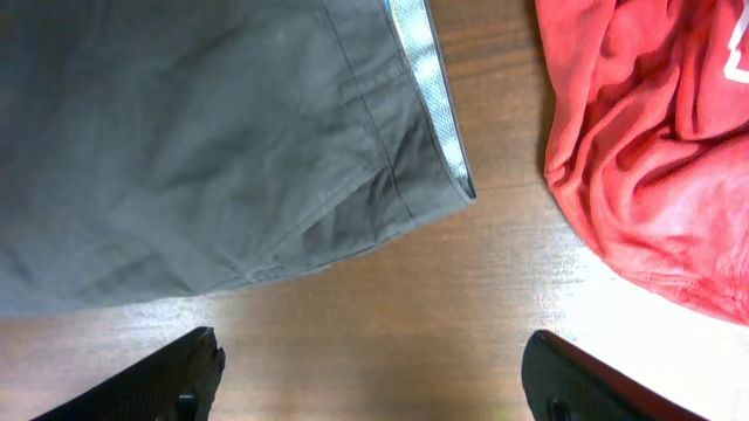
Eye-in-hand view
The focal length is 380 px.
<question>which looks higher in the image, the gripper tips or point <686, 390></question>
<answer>the gripper tips</answer>
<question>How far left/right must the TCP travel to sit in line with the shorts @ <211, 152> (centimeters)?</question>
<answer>left 12</answer>
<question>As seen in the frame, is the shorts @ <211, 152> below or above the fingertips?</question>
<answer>above</answer>
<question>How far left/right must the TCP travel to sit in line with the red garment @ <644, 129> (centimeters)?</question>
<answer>right 14</answer>
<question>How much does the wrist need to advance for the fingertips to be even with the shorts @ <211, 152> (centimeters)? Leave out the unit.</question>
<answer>19</answer>
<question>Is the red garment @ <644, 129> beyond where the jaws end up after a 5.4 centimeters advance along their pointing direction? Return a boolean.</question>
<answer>true</answer>
